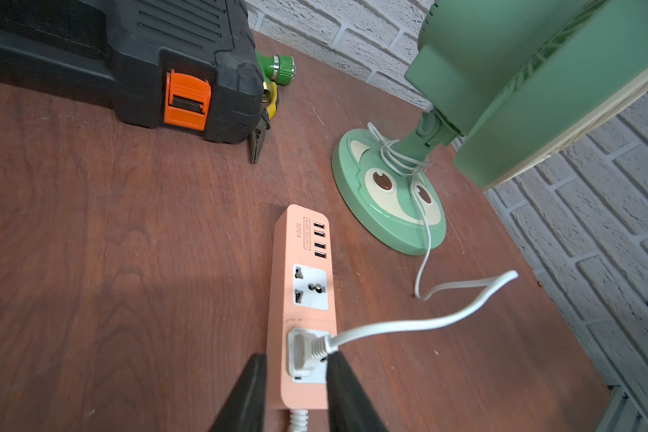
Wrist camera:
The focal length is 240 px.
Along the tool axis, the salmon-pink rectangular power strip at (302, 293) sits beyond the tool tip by 84 mm.
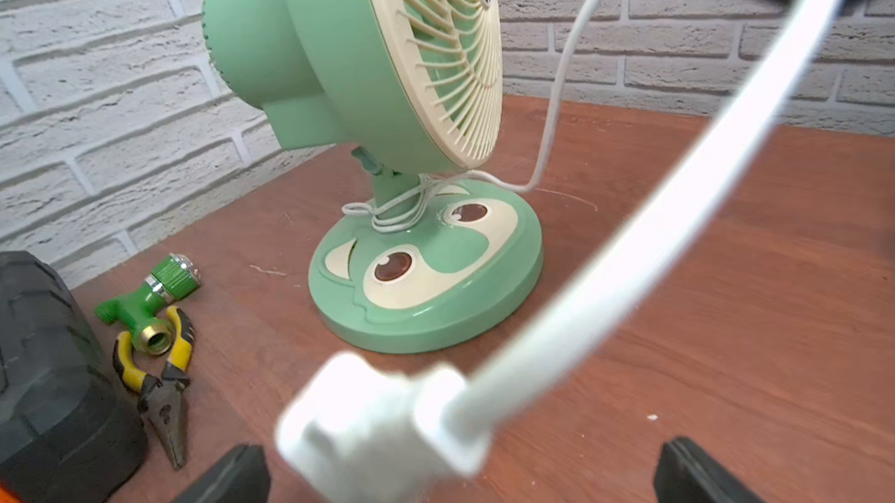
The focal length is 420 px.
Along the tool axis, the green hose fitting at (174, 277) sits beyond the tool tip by 257 mm.
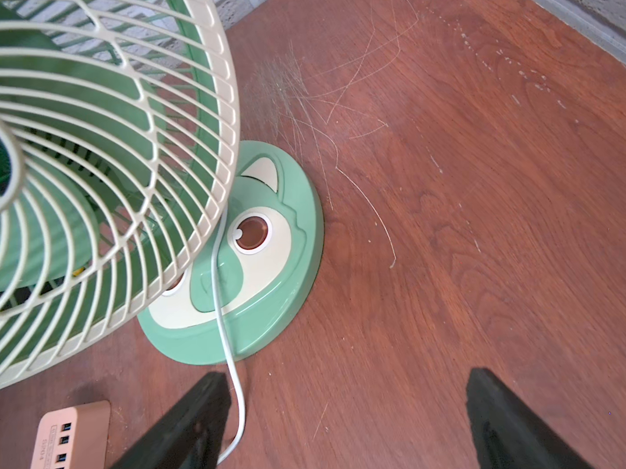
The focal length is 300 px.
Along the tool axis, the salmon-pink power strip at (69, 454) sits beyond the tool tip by 85 mm.
